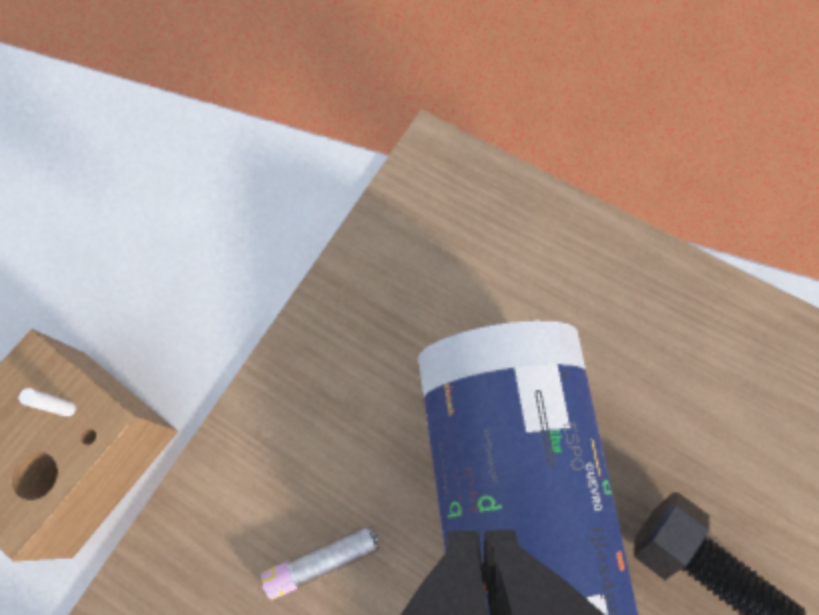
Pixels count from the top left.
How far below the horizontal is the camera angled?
71°
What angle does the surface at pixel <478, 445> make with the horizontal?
26°
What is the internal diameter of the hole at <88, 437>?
0.6 cm
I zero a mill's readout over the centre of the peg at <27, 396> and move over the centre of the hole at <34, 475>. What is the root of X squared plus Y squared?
2.6 cm
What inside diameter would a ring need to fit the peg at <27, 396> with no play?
0.5 cm
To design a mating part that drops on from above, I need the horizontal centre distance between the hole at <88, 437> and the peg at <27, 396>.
1.4 cm
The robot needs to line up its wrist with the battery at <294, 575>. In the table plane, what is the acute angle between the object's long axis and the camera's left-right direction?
23°
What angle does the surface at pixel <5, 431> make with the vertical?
90°
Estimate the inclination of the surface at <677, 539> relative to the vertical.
90°
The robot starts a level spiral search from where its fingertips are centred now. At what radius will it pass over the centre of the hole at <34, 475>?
16.1 cm
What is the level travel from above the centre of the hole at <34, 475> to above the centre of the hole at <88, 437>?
2.3 cm
